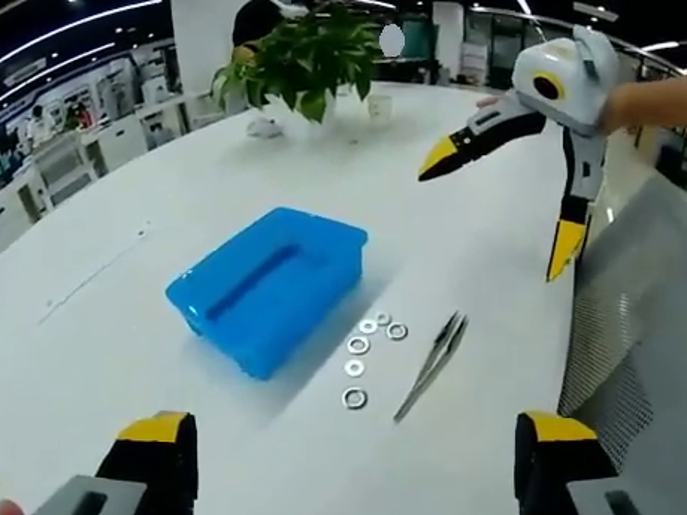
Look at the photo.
**Question:** What's the depth to the surface at (424, 467)? No need to be exact. Use a full sentence.
**Answer:** The z-distance from the camera to the surface at (424, 467) is 17cm.

**Question:** How much is the distance from the surface at (445, 333) to the surface at (424, 467)? No need to be exact. Use a full sentence.
**Answer:** Between the surface at (445, 333) and the surface at (424, 467), the distance is 12cm.

**Question:** Tell me the distance from the viewpoint to the surface at (265, 442). No need to be exact. Use a full sentence.
**Answer:** The surface at (265, 442) lies at roughly 20cm from the camera.

**Question:** depth of the surface at (111, 211)
No need to be exact. Use a full sentence.
**Answer:** In camera coordinates, the surface at (111, 211) has a depth of 55cm.

**Question:** Estimate the true distance between the surface at (427, 285) and the surface at (420, 426). No need to be exact. Use a full sentence.
**Answer:** The real-world distance between the surface at (427, 285) and the surface at (420, 426) is approximately 15cm.

**Question:** depth of the surface at (515, 338)
No need to be exact. Use a full sentence.
**Answer:** The estimated depth of the surface at (515, 338) from the camera is 25cm.

**Question:** How far would I have to move to get from the surface at (265, 442) to the surface at (515, 338) in a straight line? No need to be exact. Use a full sentence.
**Answer:** The real-world distance between the surface at (265, 442) and the surface at (515, 338) is approximately 23cm.

**Question:** Order the surface at (427, 285) and the surface at (420, 426) by distance to the camera: which is closest? Use a full sentence.
**Answer:** Measured from the camera, the closer of the surface at (427, 285) and the surface at (420, 426) is the surface at (420, 426).

